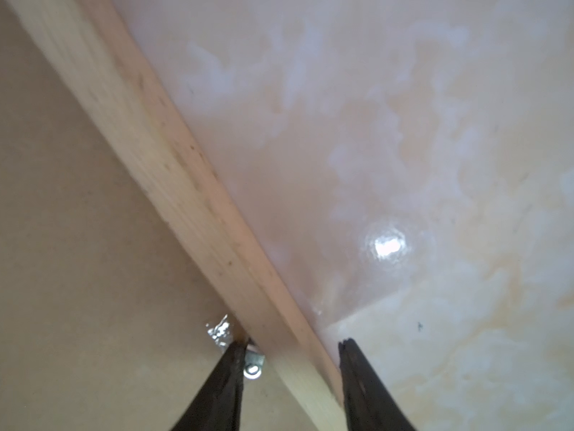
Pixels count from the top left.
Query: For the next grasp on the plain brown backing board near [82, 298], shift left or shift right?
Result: left
